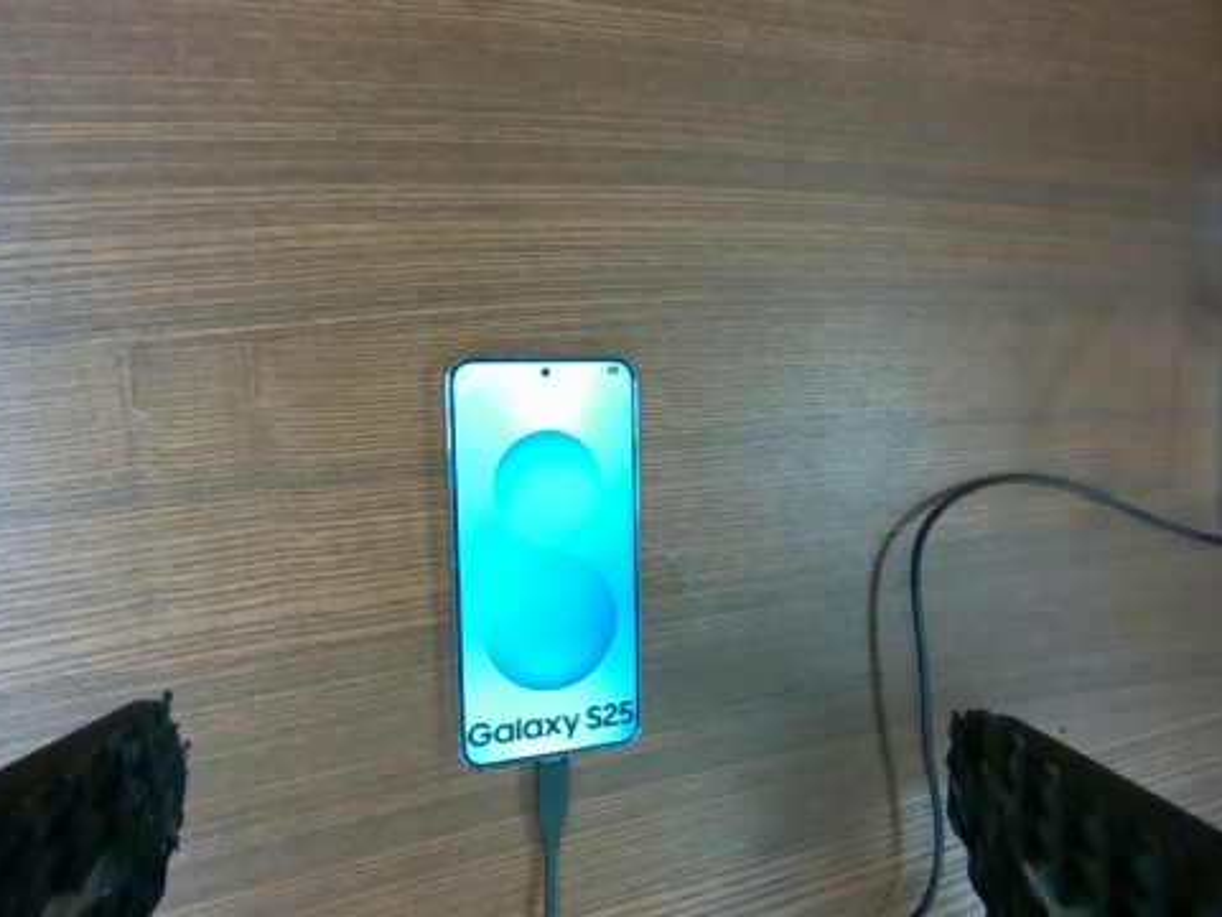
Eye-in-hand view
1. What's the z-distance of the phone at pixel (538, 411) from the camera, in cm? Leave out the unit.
29.5
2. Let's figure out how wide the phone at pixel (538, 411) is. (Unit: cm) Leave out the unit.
6.8
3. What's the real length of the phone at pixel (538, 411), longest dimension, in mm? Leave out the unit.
144
